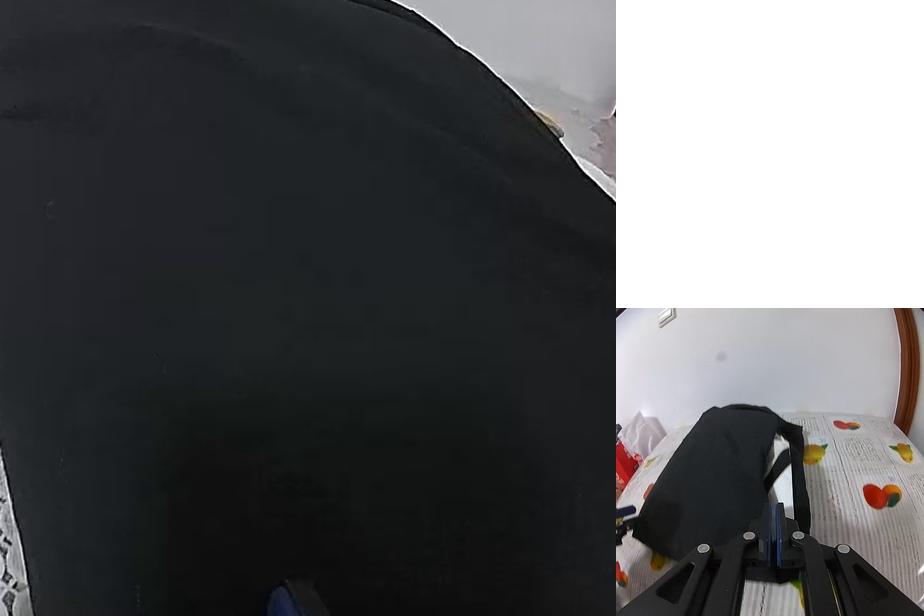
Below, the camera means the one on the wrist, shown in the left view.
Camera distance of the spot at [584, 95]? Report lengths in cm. 65.3 cm
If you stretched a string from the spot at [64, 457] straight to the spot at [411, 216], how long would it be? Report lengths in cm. 14.0 cm
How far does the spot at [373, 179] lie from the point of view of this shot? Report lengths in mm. 229 mm
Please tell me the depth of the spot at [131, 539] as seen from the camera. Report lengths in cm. 12.3 cm
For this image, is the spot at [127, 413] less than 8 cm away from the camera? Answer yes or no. no
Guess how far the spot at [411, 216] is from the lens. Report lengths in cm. 22.4 cm
